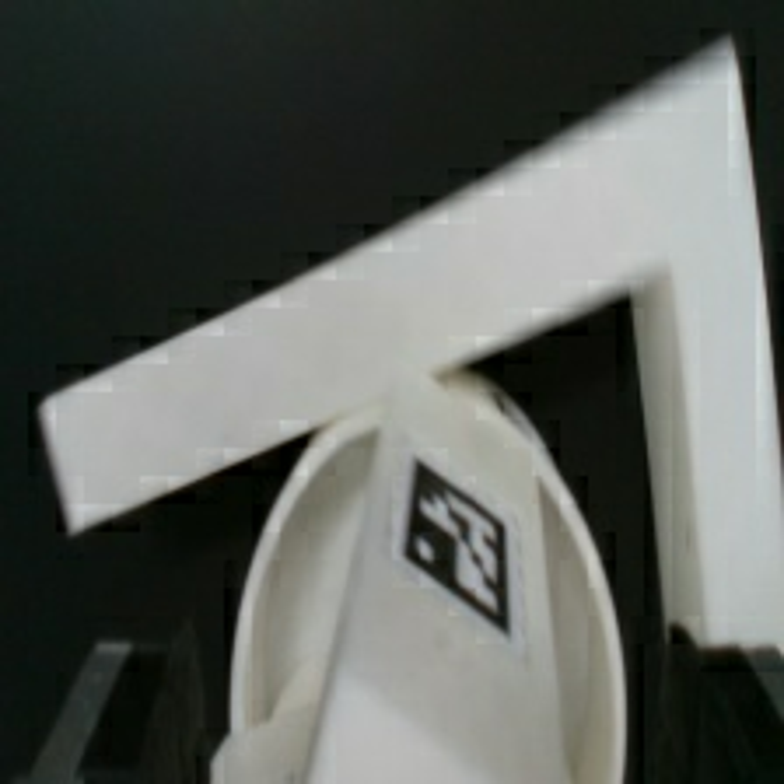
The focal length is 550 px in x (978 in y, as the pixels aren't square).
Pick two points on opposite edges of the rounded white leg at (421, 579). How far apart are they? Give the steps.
True size: about 8.8 cm
Opposite edges: (250, 579), (603, 579)
Apparent size = 603 - 250 = 353 px
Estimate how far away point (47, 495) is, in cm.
17.5
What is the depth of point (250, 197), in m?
0.16
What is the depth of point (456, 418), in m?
0.12
